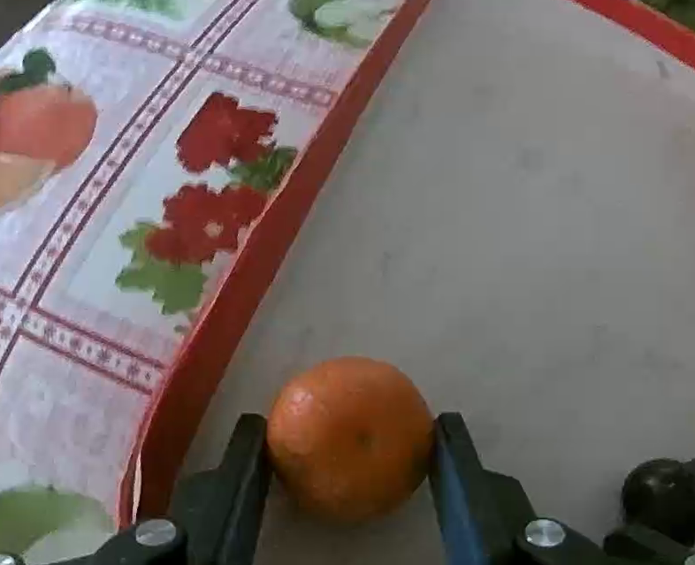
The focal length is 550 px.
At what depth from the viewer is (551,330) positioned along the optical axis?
6.22 inches

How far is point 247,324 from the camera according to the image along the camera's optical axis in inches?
5.46

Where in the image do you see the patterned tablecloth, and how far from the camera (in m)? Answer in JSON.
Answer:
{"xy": [3, 228], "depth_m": 0.148}

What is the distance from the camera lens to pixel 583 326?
160mm

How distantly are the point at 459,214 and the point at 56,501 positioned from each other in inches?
5.84

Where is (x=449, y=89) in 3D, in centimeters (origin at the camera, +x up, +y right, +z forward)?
(7.8, 4.1, 20.8)

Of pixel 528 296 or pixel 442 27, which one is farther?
pixel 442 27

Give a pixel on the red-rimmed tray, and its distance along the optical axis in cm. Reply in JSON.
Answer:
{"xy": [259, 246], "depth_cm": 13.4}

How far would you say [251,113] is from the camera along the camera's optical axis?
19.1 centimetres

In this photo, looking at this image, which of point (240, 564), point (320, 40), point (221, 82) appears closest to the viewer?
point (240, 564)

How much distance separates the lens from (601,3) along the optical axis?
0.236 m

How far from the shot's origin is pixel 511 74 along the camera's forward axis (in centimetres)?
22.0

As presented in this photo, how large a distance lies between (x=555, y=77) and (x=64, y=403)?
23.4cm

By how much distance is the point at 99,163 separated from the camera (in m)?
0.166

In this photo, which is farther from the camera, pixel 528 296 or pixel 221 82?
pixel 221 82

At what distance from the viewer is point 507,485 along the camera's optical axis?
9.0 cm

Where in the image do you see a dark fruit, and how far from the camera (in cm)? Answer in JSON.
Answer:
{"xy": [663, 493], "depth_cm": 11.4}

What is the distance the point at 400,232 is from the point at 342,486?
89mm

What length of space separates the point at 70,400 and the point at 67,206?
0.063m

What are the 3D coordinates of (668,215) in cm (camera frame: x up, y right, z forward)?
(2.8, 13.0, 19.2)
